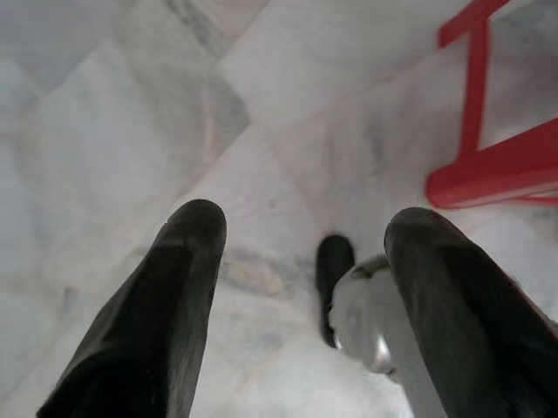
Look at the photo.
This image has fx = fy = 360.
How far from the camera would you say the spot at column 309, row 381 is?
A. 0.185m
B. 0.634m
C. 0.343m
B.
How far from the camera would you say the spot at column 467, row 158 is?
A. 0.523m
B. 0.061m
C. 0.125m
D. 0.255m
A.
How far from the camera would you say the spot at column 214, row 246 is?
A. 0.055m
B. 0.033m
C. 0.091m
C.
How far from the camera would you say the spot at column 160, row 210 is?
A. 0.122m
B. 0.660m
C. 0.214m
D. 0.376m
B.
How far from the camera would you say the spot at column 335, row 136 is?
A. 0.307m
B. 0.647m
B.
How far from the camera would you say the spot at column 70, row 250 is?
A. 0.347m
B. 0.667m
B.
